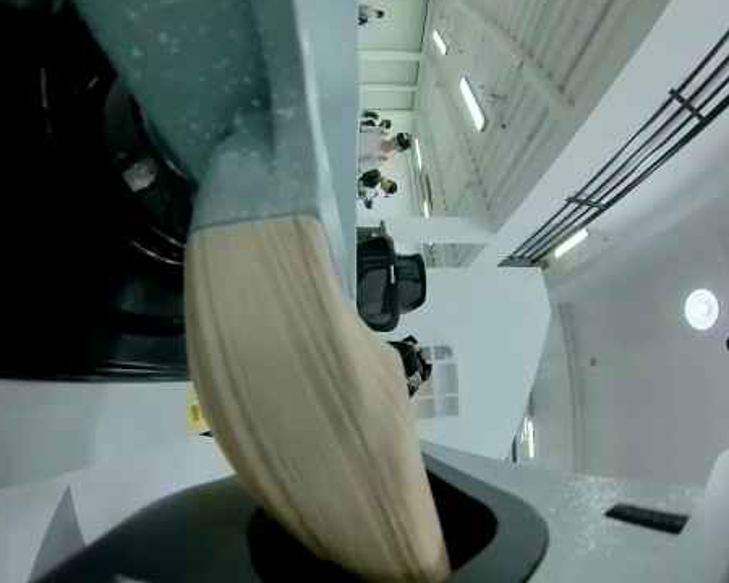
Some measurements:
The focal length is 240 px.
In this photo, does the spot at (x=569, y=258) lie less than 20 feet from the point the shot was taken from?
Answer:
Yes
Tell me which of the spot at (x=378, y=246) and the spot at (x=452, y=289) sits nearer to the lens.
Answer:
The spot at (x=378, y=246)
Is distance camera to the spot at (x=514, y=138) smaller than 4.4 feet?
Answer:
No
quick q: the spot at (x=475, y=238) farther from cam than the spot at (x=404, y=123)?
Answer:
No
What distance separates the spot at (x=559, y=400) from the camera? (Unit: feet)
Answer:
14.2 feet
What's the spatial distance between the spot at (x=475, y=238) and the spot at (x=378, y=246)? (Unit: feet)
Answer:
6.4 feet
